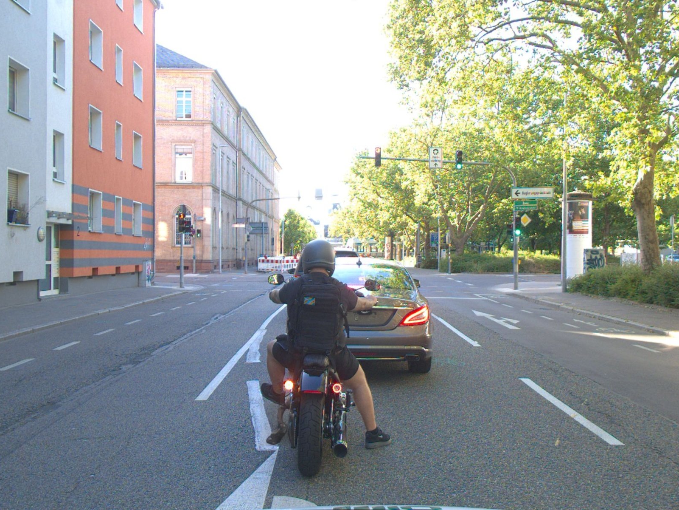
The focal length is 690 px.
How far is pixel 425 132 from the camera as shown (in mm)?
52560

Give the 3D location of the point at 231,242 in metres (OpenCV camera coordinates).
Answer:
(-9.02, -1.02, 57.22)

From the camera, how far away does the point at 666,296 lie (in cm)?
1855

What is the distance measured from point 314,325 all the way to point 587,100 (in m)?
23.5

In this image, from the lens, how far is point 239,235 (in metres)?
60.7

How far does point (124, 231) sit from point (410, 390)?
2161cm

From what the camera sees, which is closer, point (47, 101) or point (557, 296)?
point (47, 101)

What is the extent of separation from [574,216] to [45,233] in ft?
75.6

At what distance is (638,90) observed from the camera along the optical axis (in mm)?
17798

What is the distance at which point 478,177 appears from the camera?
57323 millimetres

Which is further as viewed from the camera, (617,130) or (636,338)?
(617,130)

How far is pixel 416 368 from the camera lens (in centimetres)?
877

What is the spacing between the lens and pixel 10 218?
1773cm

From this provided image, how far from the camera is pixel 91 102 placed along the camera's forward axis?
76.8 feet

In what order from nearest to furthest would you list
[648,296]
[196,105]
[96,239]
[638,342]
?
[638,342], [648,296], [96,239], [196,105]

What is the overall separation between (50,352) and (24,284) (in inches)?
350

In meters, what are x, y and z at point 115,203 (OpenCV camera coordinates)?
(-8.46, -1.84, 26.04)

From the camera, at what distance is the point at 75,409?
22.9ft

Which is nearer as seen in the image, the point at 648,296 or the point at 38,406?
the point at 38,406

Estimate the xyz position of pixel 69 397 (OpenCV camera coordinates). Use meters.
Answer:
(-2.99, 1.49, 7.63)

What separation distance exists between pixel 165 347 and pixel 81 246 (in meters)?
12.4

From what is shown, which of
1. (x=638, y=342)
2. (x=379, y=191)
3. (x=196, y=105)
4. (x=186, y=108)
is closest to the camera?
(x=638, y=342)

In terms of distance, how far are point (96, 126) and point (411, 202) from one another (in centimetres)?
4799
